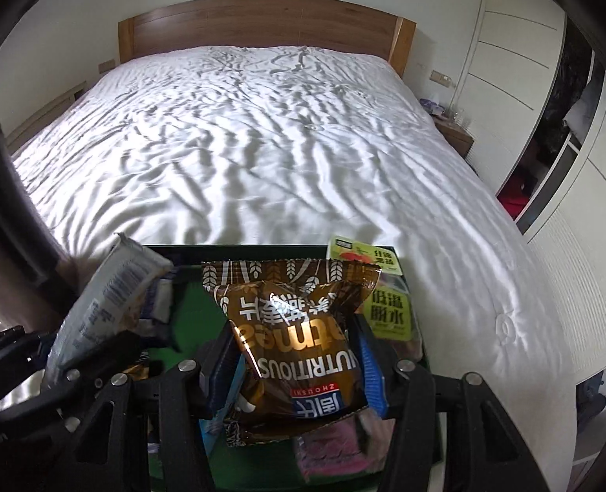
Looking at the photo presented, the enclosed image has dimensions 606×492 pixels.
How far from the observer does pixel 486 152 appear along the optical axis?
1068mm

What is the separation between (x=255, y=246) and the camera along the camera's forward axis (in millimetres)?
219

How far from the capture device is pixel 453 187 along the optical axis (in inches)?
15.10

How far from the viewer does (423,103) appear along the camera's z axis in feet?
4.010

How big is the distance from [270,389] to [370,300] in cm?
10.1

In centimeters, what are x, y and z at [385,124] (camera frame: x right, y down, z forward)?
(21.4, -31.7, 54.8)

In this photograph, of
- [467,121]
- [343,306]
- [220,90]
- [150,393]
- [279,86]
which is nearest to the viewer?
[150,393]

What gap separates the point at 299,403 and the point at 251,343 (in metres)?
0.030

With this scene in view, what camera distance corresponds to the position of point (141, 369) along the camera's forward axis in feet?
0.461

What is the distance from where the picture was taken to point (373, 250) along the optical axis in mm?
228

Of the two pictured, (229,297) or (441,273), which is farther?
(441,273)

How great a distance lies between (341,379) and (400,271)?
0.491 feet

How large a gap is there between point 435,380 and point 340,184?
0.984 ft

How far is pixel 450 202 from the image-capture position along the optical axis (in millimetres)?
352

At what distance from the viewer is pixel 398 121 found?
0.602 meters

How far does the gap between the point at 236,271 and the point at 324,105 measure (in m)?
0.601

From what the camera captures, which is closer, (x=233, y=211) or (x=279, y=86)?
(x=233, y=211)

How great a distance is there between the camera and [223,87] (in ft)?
2.067

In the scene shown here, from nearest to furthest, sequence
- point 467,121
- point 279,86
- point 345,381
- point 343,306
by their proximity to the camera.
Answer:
1. point 345,381
2. point 343,306
3. point 279,86
4. point 467,121

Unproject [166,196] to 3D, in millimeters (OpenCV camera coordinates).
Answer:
(-173, -65, 271)

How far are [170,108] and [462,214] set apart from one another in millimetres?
691

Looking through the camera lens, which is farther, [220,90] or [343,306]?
[220,90]

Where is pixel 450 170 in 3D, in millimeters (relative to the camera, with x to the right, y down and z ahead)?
(311, -162, 425)
